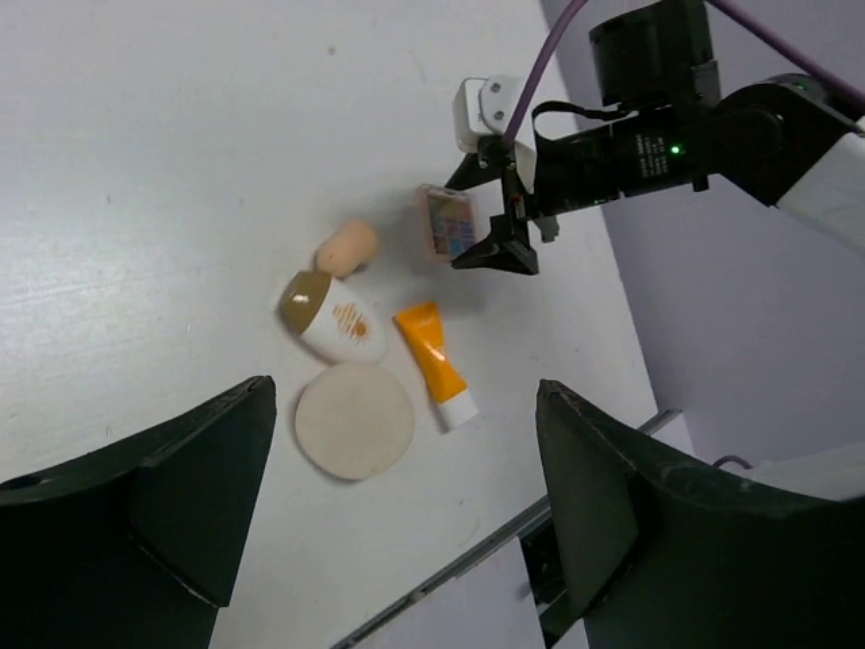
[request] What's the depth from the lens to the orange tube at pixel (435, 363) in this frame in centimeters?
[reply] 47 cm
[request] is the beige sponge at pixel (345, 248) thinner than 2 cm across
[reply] nope
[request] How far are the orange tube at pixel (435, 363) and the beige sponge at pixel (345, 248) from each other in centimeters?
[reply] 13 cm
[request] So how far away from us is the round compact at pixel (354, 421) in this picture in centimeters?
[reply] 39 cm
